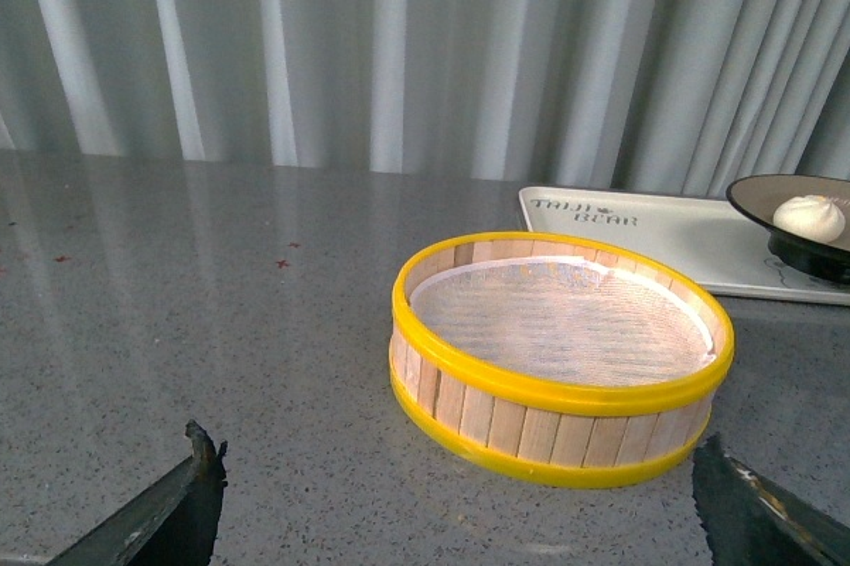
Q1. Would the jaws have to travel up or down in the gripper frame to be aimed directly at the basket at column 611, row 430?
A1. down

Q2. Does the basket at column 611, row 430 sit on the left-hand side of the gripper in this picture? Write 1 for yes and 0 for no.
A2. 0

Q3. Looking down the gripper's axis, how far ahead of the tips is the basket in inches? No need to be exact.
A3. 6 inches

